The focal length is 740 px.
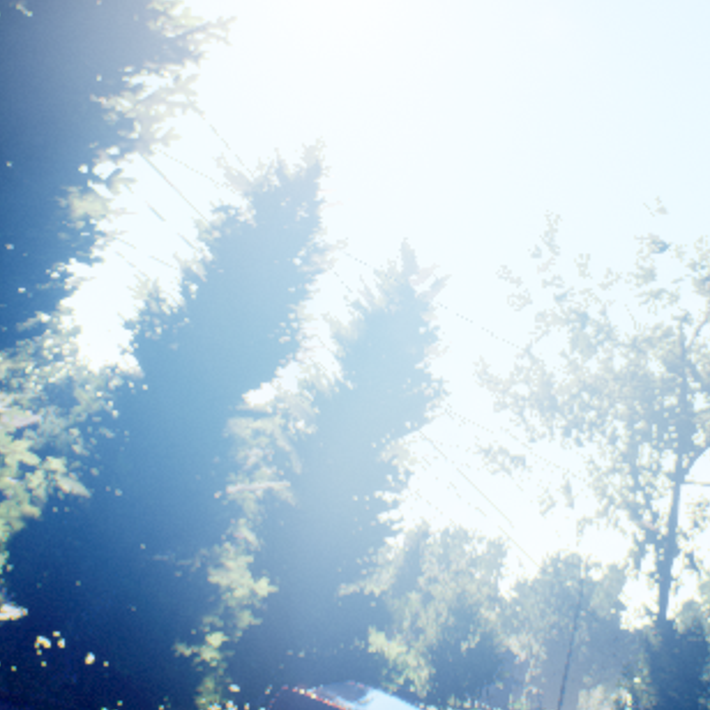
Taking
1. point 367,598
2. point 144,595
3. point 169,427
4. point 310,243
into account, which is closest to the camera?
point 144,595

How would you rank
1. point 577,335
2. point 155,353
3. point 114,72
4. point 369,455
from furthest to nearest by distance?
point 577,335, point 369,455, point 155,353, point 114,72

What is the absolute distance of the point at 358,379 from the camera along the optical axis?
18.2 meters

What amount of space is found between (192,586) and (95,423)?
298 centimetres

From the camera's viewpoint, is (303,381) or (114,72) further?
(303,381)

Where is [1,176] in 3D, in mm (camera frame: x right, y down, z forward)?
(-4605, -2445, 9980)

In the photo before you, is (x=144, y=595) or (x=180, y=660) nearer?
(x=144, y=595)

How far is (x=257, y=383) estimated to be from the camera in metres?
14.2

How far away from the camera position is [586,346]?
33.5 metres

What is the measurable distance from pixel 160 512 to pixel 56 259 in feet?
16.9

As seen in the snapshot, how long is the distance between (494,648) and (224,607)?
18.8 m

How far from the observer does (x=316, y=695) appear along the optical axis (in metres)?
9.42

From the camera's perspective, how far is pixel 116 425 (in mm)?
12896

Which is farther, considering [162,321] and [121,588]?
[162,321]

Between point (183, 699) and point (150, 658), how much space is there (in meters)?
1.43

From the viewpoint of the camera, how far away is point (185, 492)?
1271cm

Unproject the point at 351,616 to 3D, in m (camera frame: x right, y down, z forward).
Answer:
(0.05, 5.35, 16.90)

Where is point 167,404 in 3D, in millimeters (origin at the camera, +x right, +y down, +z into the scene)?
(-2990, 665, 12719)

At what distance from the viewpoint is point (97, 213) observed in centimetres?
1026

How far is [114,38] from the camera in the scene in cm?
1045

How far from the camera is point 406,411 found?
1873cm

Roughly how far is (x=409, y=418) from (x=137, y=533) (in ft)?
26.7

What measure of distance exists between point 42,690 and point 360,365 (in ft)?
31.9
